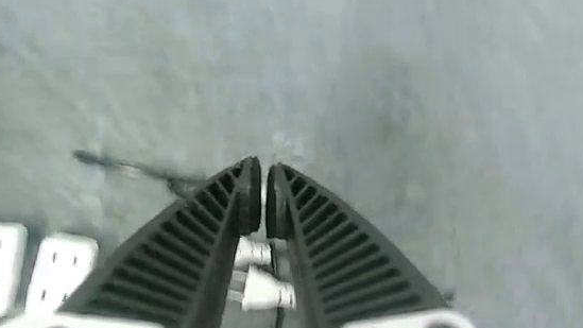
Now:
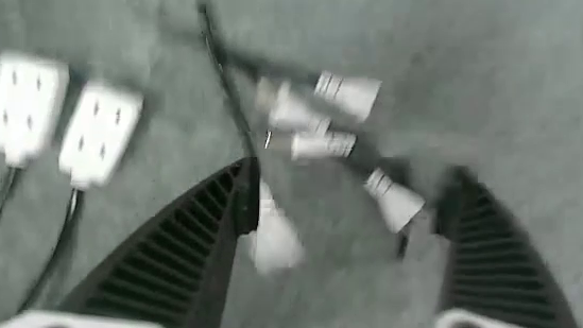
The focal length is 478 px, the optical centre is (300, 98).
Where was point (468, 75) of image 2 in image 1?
[385, 158]
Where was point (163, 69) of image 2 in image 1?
[112, 209]
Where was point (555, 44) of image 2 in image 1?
[451, 117]
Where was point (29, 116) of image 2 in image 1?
out of view
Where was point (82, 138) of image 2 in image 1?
[44, 288]
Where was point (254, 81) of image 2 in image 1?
hidden
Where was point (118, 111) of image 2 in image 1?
[74, 255]
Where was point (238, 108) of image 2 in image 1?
hidden
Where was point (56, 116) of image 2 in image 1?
[18, 272]
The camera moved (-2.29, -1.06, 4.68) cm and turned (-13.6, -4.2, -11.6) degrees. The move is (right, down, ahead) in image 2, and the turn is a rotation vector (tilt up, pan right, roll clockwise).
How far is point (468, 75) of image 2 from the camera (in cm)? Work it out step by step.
Match in image 1: (385, 158)
Lens distortion: small
With the camera's turn undone = (385, 158) rotated by (13.6, 4.2, 11.6) degrees = (419, 64)
Disparity in x = 419 − 468 = -49 px
Pixels from centre = 419 − 300 = 119 px
Depth = (focal length × move right − pixels from centre × move ahead) ÷ disparity = (478 × (-2.29) − 119 × 4.68) ÷ (-49) = (-1094.62 − 556.92) ÷ (-49) = -1651.54 ÷ (-49) = 33.7 cm
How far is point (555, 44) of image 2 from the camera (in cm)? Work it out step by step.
Match in image 1: (451, 117)
Lens distortion: small
With the camera's turn undone = (451, 117) rotated by (13.6, 4.2, 11.6) degrees = (497, 37)
Disparity in x = 497 − 555 = -58 px
Pixels from centre = 497 − 300 = 197 px
Depth = (focal length × move right − pixels from centre × move ahead) ÷ disparity = (478 × (-2.29) − 197 × 4.68) ÷ (-58) = (-1094.62 − 921.96) ÷ (-58) = -2016.58 ÷ (-58) = 34.8 cm
